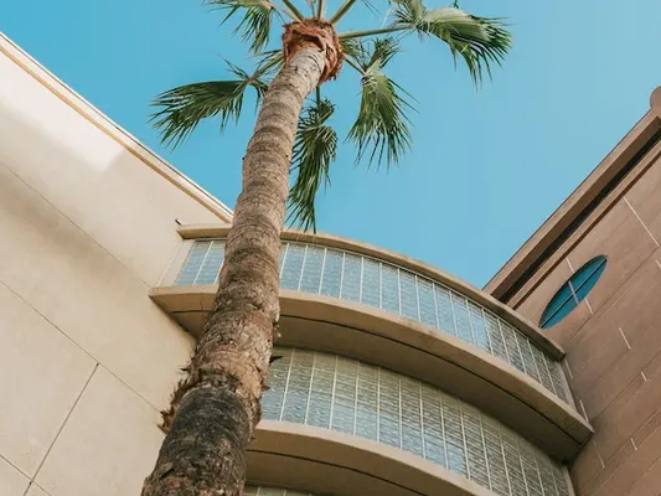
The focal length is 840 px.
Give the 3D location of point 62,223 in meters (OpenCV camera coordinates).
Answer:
(-3.75, -0.34, 11.78)

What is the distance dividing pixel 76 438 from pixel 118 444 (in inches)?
22.6

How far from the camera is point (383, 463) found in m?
10.3

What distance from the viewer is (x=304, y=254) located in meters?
13.5

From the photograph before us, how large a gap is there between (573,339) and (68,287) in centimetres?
859

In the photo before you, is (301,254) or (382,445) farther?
(301,254)

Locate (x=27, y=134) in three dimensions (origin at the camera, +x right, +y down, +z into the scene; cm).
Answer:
(-452, -170, 1256)

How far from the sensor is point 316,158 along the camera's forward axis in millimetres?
11350

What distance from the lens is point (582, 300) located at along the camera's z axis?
15146 millimetres

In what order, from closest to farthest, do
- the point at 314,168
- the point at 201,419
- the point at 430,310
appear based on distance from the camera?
1. the point at 201,419
2. the point at 314,168
3. the point at 430,310

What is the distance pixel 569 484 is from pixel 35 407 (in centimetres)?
773

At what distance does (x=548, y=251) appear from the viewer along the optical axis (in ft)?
57.2

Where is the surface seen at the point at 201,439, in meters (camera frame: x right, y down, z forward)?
(-0.56, 0.83, 3.66)

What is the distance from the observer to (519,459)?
12.1 m

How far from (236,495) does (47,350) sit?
709 centimetres

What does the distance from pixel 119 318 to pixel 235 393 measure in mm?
7415

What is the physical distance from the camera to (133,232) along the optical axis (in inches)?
510

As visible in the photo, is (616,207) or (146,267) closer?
(146,267)

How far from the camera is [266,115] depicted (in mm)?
7945

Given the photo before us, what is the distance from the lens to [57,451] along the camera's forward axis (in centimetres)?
909

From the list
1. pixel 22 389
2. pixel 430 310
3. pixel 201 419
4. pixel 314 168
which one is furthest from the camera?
pixel 430 310

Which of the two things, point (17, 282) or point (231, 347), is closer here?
point (231, 347)

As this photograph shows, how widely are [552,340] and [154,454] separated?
7776mm
